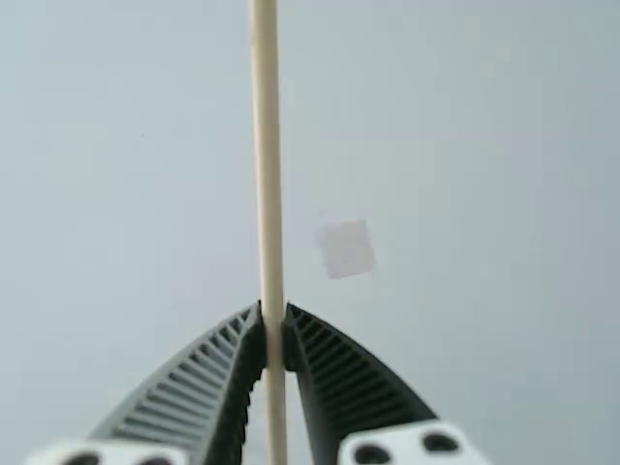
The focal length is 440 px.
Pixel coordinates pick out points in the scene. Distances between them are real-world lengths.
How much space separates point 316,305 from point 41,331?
0.914ft

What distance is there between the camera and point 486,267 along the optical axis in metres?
0.443

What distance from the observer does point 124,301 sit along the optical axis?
43.9cm

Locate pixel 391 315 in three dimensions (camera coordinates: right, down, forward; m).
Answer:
(0.091, 0.088, 0.451)

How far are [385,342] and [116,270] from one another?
0.918 feet

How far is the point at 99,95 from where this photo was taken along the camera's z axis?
1.349 ft

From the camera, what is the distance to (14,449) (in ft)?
1.512

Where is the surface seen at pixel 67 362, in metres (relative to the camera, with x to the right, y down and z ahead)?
(-0.239, 0.135, 0.449)

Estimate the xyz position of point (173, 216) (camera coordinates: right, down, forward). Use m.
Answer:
(-0.126, -0.013, 0.428)

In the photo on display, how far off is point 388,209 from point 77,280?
1.036 feet

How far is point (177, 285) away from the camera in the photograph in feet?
1.434

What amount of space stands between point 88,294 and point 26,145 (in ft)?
0.503

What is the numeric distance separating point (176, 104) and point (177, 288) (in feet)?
0.583

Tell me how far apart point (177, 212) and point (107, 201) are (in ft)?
0.222

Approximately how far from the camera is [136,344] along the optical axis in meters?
0.445

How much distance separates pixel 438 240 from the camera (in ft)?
1.438

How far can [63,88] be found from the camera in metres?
0.409

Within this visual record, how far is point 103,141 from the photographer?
0.418 meters
